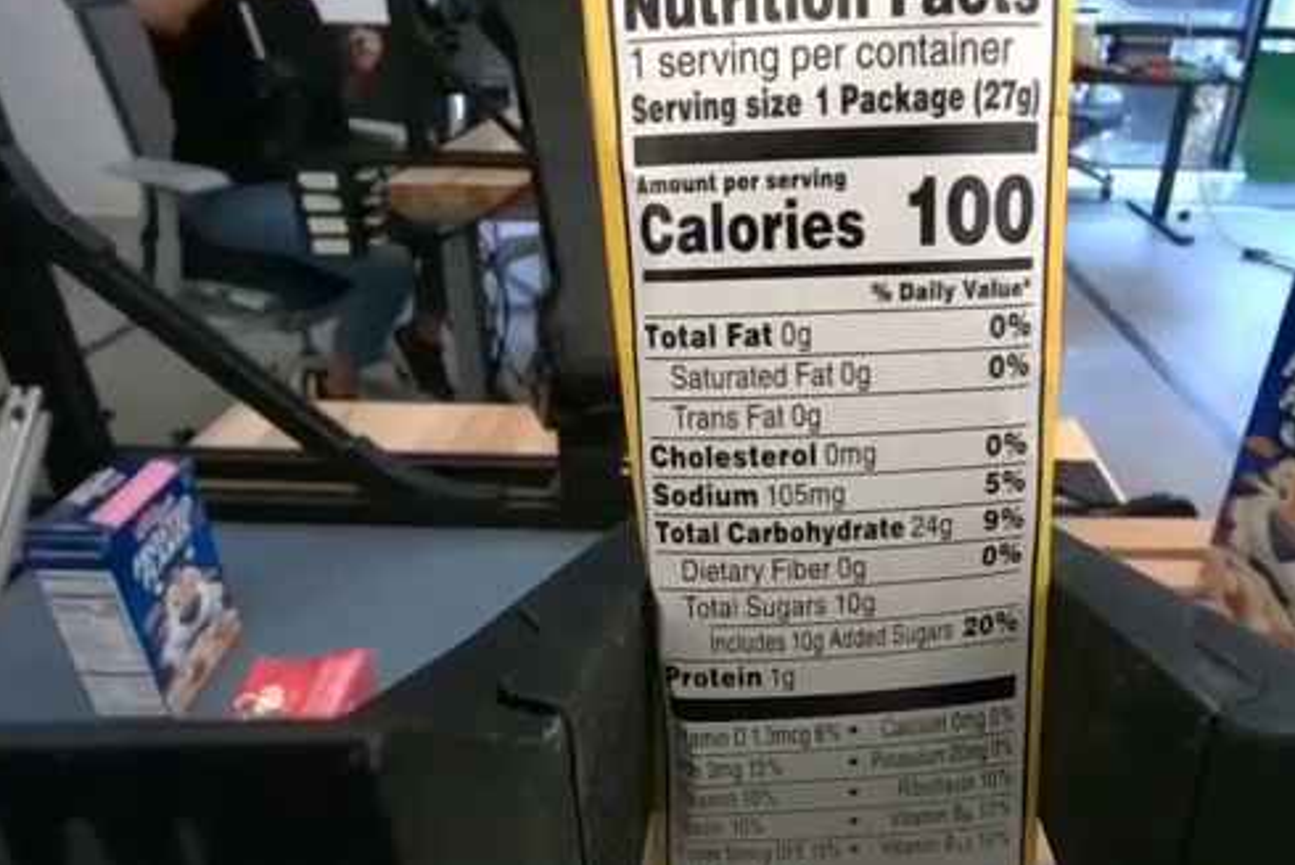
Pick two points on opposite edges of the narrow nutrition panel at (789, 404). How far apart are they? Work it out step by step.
Physical size ~ 3.8 cm
Edges: (627, 404), (1053, 404)
Size in the image = 1053 - 627 = 426 px
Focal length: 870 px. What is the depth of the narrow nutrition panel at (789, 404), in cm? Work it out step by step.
Depth = focal length * physical size / size in the image = 870 * 3.8 / 426 = 7.8 cm
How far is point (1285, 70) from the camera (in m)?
4.203
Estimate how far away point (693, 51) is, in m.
0.069
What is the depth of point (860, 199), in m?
0.072
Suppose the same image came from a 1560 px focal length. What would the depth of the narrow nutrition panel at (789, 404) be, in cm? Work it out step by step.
Depth = focal length * physical size / size in the image = 1560 * 3.8 / 426 = 13.9 cm
